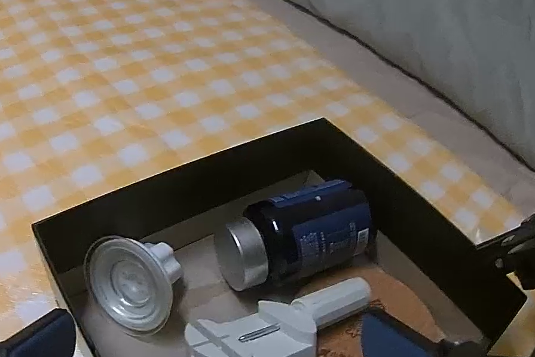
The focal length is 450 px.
- What is the true length of the bottle located at (294,236), not its size in pixels?
Options: 15 cm | 6 cm | 9 cm
- 9 cm
- Width across the bottle located at (294,236), please.
Options: 3 cm | 5 cm | 2 cm | 1 cm
- 5 cm
- If I'm looking through this camera, how far away is the bottle located at (294,236)?
Options: 36 cm | 16 cm | 24 cm | 10 cm
- 24 cm
